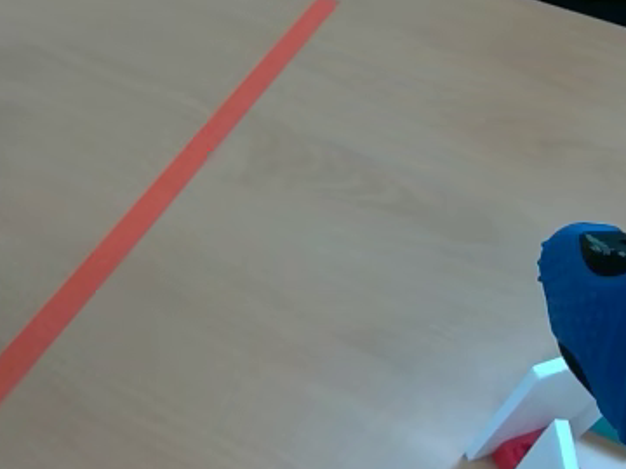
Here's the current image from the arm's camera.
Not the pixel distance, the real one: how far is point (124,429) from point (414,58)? 37.9 cm
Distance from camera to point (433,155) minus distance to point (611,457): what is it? 13.7 cm
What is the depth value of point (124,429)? 36.1 cm
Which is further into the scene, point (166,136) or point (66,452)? point (166,136)
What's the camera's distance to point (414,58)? 57.4 cm
